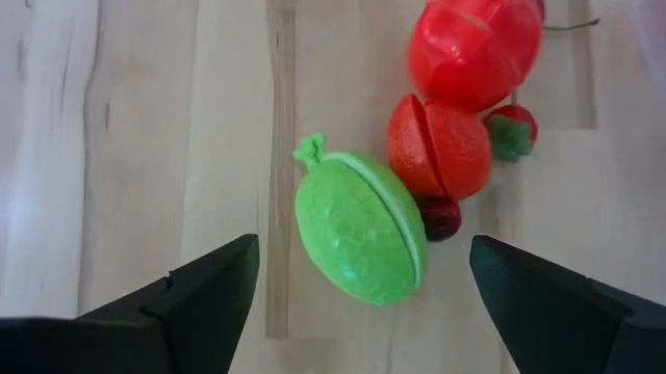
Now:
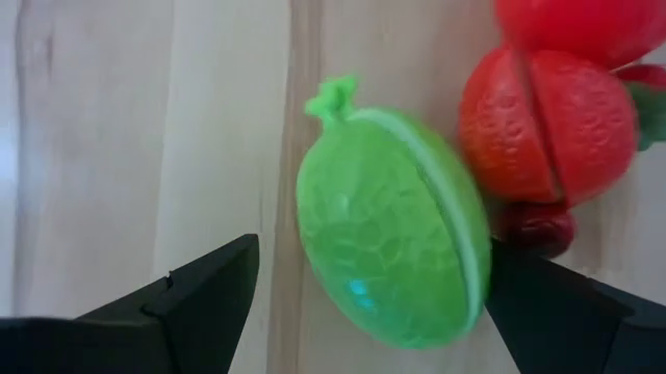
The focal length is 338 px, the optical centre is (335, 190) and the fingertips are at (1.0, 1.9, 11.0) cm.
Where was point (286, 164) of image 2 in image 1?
[274, 184]
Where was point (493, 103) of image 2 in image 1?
[404, 133]
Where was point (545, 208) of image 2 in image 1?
[443, 201]
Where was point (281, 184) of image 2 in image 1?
[271, 199]
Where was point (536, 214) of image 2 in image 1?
[438, 206]
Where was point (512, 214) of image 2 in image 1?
[425, 207]
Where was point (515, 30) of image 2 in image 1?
[420, 87]
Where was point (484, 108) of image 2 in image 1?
[400, 136]
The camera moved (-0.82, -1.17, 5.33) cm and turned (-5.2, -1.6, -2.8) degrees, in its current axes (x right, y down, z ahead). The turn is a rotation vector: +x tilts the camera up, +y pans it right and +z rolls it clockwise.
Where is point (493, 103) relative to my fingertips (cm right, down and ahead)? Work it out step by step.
Match in image 1: (404, 133)
Lens distortion: small
Corrected for the turn = (404, 133) rotated by (5.2, 1.6, 2.8) degrees = (419, 104)
Disparity in x = 419 - 493 = -74 px
Pixels from centre = 419 - 335 = 84 px
Depth = (focal length · move right - pixels from centre · move ahead) / disparity = (338 · (-0.82) - 84 · 5.33) / (-74) = (-277.16 - 447.72) / (-74) = -724.88 / (-74) = 9.8 cm
Right of the camera = (x - centre x) · depth / focal length = (493 - 335) · 9.8 / 338 = 4.6 cm
Down from the camera = (y - centre y) · depth / focal length = (103 - 190) · 9.8 / 338 = -2.5 cm
From the fingertips = (right, down, depth) - fingertips = (4.6, -2.5, 9.8) - (1.0, 1.9, 11.0) = (3.6, -4.4, -1.2) cm
Would closing now pinch that exact spot? no
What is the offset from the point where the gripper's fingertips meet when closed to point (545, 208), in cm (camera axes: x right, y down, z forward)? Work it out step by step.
Match in image 1: (443, 201)
Lens distortion: small
Corrected for the turn = (443, 201) rotated by (5.2, 1.6, 2.8) degrees = (454, 176)
Disparity in x = 454 - 545 = -91 px
Pixels from centre = 454 - 335 = 119 px
Depth = (focal length · move right - pixels from centre · move ahead) / disparity = (338 · (-0.82) - 119 · 5.33) / (-91) = (-277.16 - 634.27) / (-91) = -911.43 / (-91) = 10.0 cm
Right of the camera = (x - centre x) · depth / focal length = (545 - 335) · 10.0 / 338 = 6.2 cm
Down from the camera = (y - centre y) · depth / focal length = (208 - 190) · 10.0 / 338 = 0.5 cm
From the fingertips = (right, down, depth) - fingertips = (6.2, 0.5, 10.0) - (1.0, 1.9, 11.0) = (5.2, -1.4, -1.0) cm
Would closing now pinch that exact spot? no
